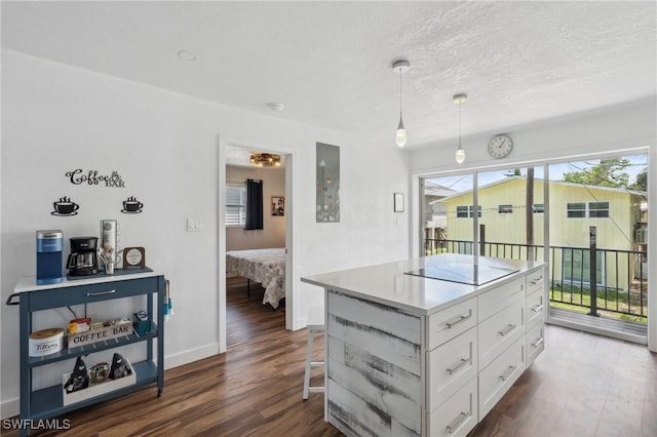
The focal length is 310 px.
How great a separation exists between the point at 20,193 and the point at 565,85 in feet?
13.6

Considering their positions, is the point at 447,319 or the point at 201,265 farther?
the point at 201,265

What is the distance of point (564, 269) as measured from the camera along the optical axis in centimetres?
385

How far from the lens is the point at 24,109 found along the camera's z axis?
6.88 feet

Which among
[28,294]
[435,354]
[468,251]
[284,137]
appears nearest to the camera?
[435,354]

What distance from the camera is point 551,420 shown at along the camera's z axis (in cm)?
200

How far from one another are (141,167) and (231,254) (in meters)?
3.00

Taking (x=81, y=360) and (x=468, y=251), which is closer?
(x=81, y=360)

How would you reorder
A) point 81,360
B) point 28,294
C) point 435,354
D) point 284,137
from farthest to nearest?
point 284,137
point 81,360
point 28,294
point 435,354

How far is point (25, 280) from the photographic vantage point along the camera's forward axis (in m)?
1.97

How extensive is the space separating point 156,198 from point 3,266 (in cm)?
101

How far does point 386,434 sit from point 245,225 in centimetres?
545

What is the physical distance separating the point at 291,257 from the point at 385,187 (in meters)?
1.97

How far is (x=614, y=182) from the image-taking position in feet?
11.1

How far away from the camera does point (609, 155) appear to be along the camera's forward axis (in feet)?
11.0

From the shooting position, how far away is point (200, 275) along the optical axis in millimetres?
2875

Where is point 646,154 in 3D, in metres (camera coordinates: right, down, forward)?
(3.22, -0.65, 3.17)

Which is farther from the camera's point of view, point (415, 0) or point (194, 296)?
point (194, 296)

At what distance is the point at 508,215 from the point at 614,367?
2.03 metres

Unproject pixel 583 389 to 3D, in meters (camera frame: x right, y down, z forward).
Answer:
(1.90, 1.27, 2.33)

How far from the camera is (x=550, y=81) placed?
8.23 ft

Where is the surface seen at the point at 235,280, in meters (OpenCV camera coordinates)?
(-1.81, 1.21, 6.08)

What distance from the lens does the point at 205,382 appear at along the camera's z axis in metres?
2.47
